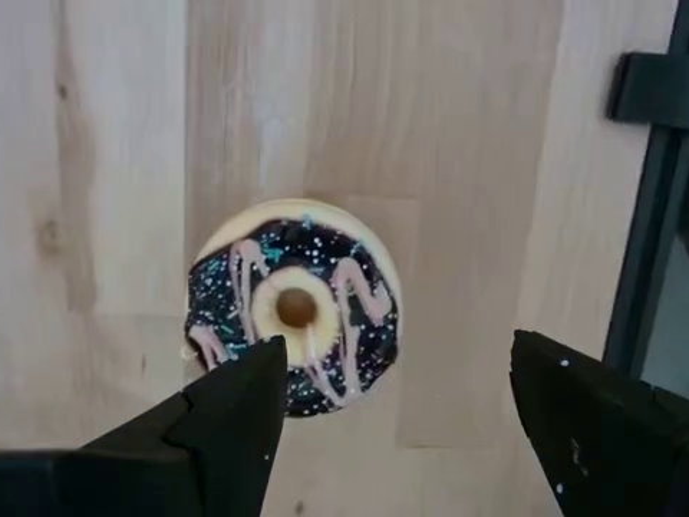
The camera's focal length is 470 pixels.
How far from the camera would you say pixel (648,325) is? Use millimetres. Approximately 209mm.
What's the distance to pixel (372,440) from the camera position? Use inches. Approximately 8.5in.
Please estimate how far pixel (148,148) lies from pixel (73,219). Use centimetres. Approximately 4.2cm.
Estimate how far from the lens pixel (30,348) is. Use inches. Approximately 7.8in.
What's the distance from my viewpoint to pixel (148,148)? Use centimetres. Approximately 18.2cm.
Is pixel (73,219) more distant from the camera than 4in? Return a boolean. True
